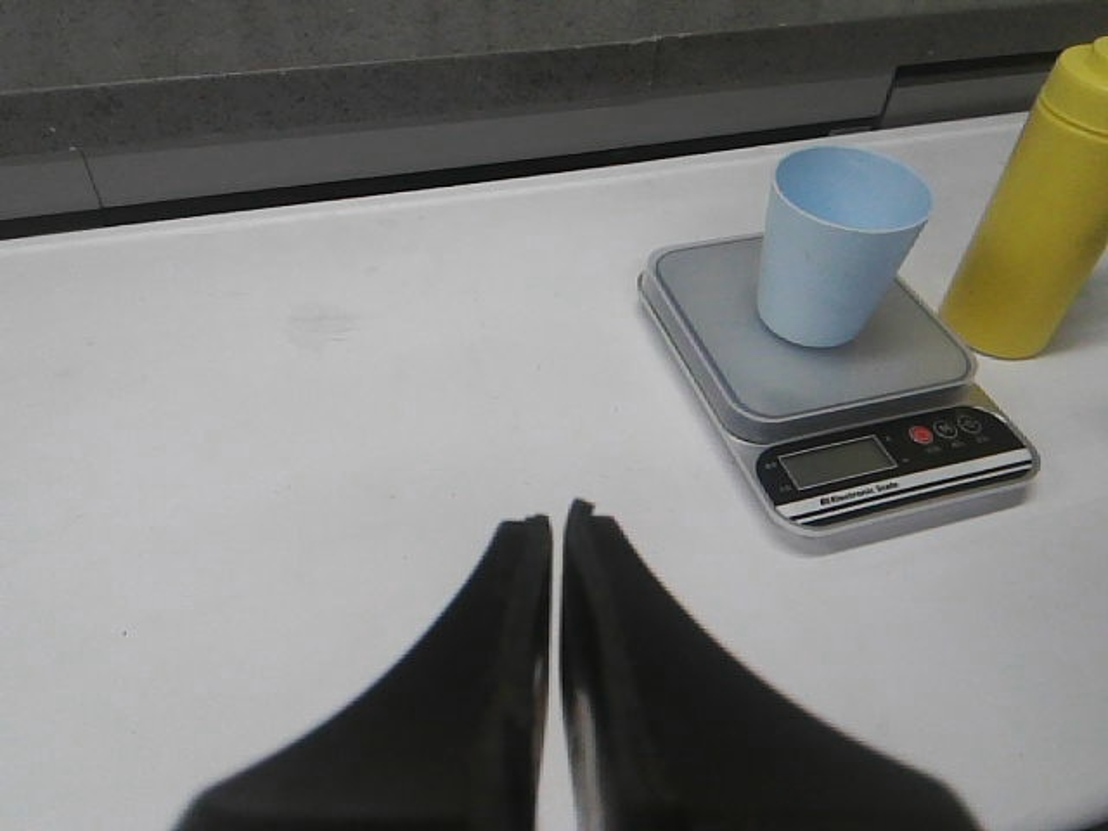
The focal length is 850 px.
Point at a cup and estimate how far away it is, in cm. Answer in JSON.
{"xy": [849, 212], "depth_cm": 44.3}
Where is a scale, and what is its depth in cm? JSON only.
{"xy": [875, 428], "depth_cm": 43.1}
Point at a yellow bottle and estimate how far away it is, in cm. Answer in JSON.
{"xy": [1041, 238], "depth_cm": 47.0}
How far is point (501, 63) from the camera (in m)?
0.55
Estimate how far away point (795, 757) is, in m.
0.06
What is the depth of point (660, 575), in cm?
39.0
